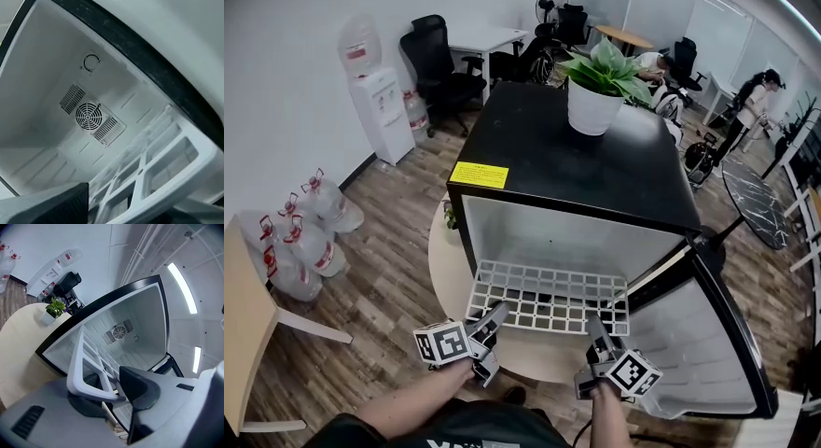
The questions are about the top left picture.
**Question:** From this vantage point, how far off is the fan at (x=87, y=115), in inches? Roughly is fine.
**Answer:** 16 in

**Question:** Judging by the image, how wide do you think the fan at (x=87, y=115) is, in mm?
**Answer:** 81 mm

